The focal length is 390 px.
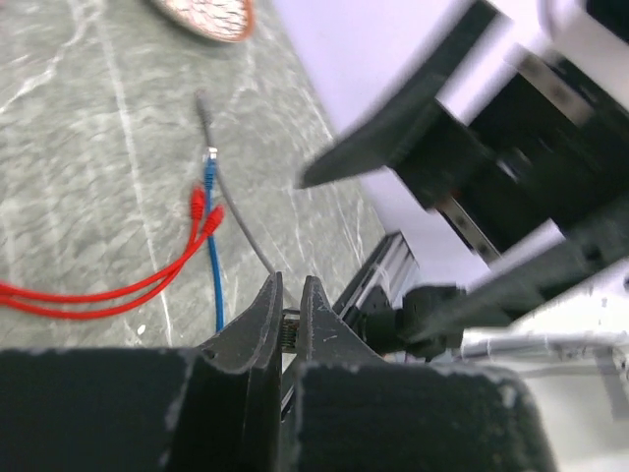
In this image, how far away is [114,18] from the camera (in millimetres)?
391

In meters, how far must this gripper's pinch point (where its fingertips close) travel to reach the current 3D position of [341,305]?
0.413

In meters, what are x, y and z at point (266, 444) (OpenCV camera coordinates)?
(-0.008, 0.037, 0.069)

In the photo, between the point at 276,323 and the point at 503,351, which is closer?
the point at 276,323

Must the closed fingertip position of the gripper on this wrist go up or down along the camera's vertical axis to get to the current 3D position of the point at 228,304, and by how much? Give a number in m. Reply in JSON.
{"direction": "down", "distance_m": 0.050}

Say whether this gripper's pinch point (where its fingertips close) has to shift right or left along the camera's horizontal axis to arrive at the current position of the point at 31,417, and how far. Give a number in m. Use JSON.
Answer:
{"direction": "left", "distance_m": 0.017}

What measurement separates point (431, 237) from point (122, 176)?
23.62 inches

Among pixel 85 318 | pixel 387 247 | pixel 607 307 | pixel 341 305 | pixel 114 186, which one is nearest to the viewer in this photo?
pixel 85 318

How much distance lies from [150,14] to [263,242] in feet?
0.954

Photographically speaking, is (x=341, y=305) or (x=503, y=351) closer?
(x=341, y=305)

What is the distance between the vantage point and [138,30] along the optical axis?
1.345 ft

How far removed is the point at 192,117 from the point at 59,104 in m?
0.141

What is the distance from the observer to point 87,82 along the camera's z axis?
34.6 centimetres

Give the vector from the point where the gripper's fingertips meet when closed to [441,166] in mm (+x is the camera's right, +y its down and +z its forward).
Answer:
(79, -58, 68)

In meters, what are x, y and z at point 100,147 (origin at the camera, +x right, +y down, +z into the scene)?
(-0.187, -0.081, 0.337)

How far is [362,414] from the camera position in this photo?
31 millimetres

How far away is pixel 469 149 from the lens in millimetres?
204

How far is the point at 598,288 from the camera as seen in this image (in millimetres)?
437

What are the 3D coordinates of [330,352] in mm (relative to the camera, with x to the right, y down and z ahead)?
(4, 23, 78)

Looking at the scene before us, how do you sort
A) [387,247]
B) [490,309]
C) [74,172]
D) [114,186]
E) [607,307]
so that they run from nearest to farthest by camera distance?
[490,309], [74,172], [114,186], [607,307], [387,247]

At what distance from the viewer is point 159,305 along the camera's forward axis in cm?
33.5

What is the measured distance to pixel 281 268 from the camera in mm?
478

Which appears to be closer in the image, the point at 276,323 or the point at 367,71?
the point at 276,323

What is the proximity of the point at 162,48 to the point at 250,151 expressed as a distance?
0.151 m

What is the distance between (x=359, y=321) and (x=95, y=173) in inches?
15.14

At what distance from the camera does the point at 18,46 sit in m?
0.306

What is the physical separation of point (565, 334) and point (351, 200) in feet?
1.228
